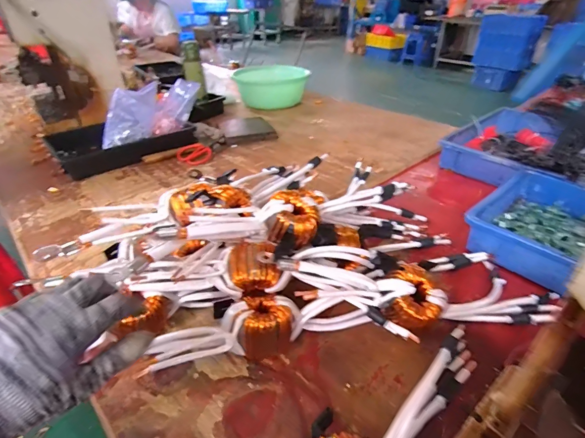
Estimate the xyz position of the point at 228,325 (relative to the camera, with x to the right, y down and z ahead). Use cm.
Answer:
(-7.9, 13.2, 43.3)

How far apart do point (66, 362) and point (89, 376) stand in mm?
21

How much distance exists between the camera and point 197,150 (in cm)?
99.2

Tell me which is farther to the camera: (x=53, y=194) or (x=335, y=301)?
(x=53, y=194)

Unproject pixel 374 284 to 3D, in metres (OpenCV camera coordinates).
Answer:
(0.113, 0.091, 0.485)

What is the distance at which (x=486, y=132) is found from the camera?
1.017 metres

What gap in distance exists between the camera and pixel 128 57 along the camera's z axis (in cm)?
223.6

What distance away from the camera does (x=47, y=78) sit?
3.604 feet

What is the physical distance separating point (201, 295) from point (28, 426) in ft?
0.918

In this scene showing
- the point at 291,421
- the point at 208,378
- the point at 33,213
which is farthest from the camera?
the point at 33,213

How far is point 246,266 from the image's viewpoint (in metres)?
0.472

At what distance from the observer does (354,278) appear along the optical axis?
48.2cm

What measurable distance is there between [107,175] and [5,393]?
80.7 cm

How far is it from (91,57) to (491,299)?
1.157 meters

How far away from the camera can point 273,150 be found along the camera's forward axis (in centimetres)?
103.6

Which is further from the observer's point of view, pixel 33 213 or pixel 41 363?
pixel 33 213

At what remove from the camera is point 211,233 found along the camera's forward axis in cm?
44.8

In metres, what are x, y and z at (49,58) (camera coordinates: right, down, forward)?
(-0.709, -0.469, 1.026)

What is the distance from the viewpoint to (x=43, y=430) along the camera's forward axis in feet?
3.520

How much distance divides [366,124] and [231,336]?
94.8 cm

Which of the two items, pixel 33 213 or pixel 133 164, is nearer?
pixel 33 213

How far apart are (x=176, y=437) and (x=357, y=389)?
212 millimetres

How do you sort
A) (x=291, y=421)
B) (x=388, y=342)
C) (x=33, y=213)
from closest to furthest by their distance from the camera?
1. (x=291, y=421)
2. (x=388, y=342)
3. (x=33, y=213)
